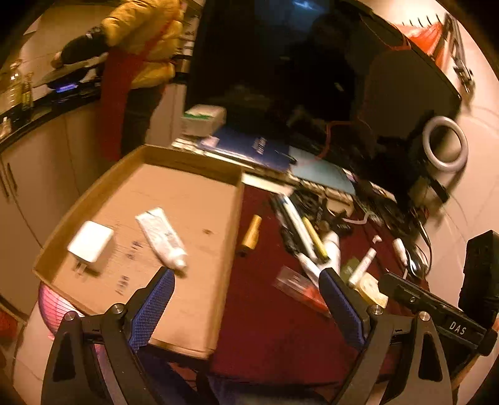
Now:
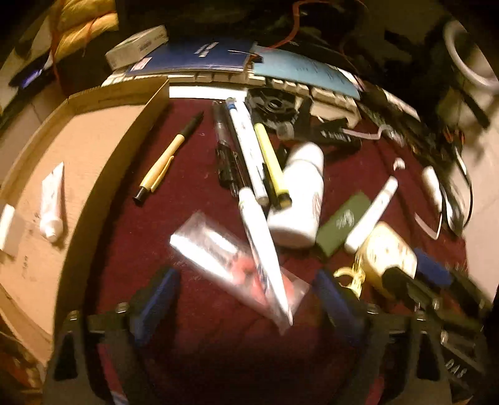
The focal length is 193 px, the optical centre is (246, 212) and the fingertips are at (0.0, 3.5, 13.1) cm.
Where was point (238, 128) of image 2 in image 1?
[292, 218]
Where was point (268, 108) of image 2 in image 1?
[306, 206]
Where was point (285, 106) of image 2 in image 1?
[315, 205]
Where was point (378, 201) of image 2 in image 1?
[364, 261]
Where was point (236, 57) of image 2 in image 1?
[281, 159]
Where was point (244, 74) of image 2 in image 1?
[286, 174]
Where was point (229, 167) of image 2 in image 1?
[291, 241]
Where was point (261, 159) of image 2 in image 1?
[309, 238]
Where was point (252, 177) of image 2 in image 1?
[307, 248]
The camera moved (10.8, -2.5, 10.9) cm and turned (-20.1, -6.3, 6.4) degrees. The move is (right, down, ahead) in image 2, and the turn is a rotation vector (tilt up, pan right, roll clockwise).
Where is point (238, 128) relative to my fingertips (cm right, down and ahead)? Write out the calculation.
Match in image 1: (292, 218)
Lens distortion: small
Corrected for the turn = (292, 218) rotated by (20.1, 6.3, -6.4) degrees = (315, 140)
Disparity in x = 315 − 238 = 77 px
Pixels from centre = 315 − 246 = 69 px
Depth = (focal length × move right − pixels from centre × move ahead) / disparity = (193 × 10.8 − 69 × 10.9) / 77 = (2084.4 − 752.1) / 77 = 1332.3 / 77 = 17.3 cm
Right of the camera ≈ -0.8 cm
Down from the camera ≈ -8.1 cm
From the fingertips = (right, down, depth) − fingertips = (-0.8, -8.1, 17.3) − (0.0, 3.5, 13.1) = (-0.8, -11.6, 4.2) cm
Between the fingers? no
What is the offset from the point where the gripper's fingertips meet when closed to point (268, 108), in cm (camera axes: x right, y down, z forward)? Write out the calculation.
Match in image 1: (306, 206)
Lens distortion: significant, but it mostly cancels in the depth
Corrected for the turn = (306, 206) rotated by (20.1, 6.3, -6.4) degrees = (331, 123)
Disparity in x = 331 − 268 = 63 px
Pixels from centre = 331 − 246 = 85 px
Depth = (focal length × move right − pixels from centre × move ahead) / disparity = (193 × 10.8 − 85 × 10.9) / 63 = (2084.4 − 926.5) / 63 = 1157.9 / 63 = 18.4 cm
Right of the camera ≈ 2.4 cm
Down from the camera ≈ -11.2 cm
From the fingertips = (right, down, depth) − fingertips = (2.4, -11.2, 18.4) − (0.0, 3.5, 13.1) = (2.4, -14.7, 5.3) cm
Between the fingers? no
